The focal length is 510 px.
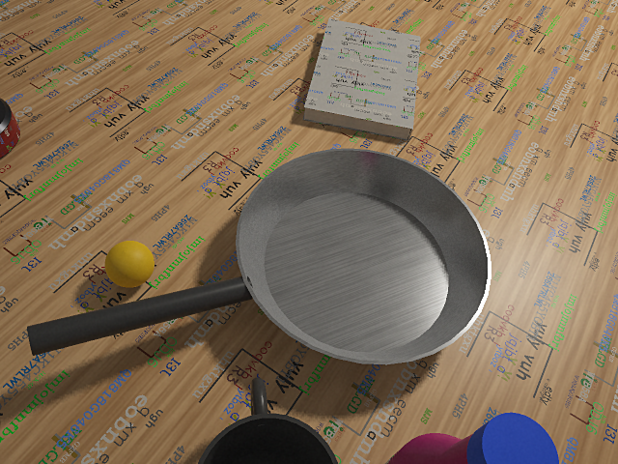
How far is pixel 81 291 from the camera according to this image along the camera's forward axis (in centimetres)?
46.7

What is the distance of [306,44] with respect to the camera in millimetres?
719

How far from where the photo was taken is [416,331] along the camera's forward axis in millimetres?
473

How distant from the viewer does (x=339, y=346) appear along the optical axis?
17.98 inches

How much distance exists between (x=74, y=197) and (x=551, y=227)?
1.695 feet

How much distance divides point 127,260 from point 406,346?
25.8 centimetres

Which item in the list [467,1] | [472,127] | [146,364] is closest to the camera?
[146,364]

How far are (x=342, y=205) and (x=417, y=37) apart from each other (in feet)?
1.058

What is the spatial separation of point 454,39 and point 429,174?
0.337 metres

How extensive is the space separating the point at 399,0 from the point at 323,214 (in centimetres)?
46.0

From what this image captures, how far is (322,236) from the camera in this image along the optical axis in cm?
52.5

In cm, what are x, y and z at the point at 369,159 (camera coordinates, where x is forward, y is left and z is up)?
(54.8, -6.5, 7.9)

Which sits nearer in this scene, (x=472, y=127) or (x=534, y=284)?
(x=534, y=284)

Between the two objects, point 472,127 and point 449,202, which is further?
point 472,127

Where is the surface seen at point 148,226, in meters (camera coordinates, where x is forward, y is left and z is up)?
(0.515, 0.163, 0.005)

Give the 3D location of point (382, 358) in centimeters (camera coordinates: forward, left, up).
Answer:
(42.4, -6.2, -10.5)

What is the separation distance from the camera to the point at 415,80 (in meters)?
0.664

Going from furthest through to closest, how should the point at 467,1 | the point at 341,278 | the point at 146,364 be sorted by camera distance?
the point at 467,1 → the point at 341,278 → the point at 146,364

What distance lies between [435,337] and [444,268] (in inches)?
3.68

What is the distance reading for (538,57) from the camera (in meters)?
0.758

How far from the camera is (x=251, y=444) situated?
37.4cm

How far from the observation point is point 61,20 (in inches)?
27.38
